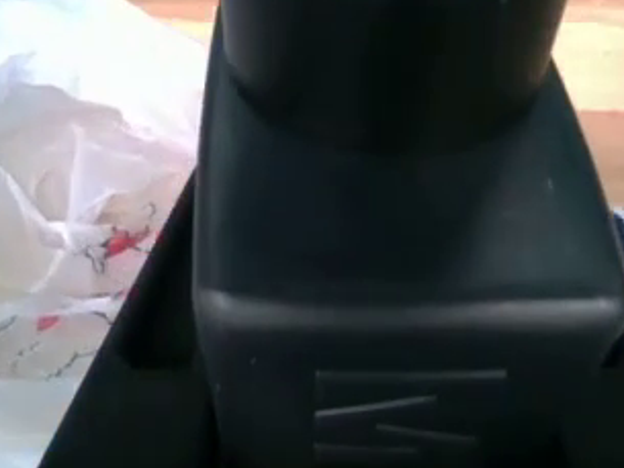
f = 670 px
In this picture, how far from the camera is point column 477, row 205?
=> I'd estimate 6.5 cm.
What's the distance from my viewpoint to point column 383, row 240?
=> Looks like 6.2 cm.
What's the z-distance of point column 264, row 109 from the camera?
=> I'd say 6.9 cm.
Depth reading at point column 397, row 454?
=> The depth is 7.4 cm.
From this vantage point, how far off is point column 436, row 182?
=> Its depth is about 6.6 cm.
